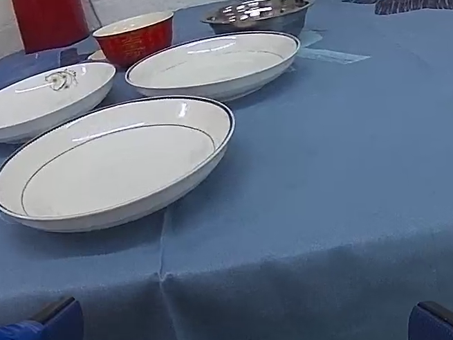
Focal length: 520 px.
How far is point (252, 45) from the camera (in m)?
0.562
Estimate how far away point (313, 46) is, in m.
0.595
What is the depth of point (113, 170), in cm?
36.6
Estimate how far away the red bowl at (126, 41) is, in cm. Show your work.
Physical size ≈ 9.2 cm
Edge pixels: (102, 51), (172, 28)
Size in pixels = √((172 - 102)² + (51 - 28)²) = 74 px
Depth = focal length · physical size / size in pixels = 520 · 9.2 / 74 = 64.6 cm
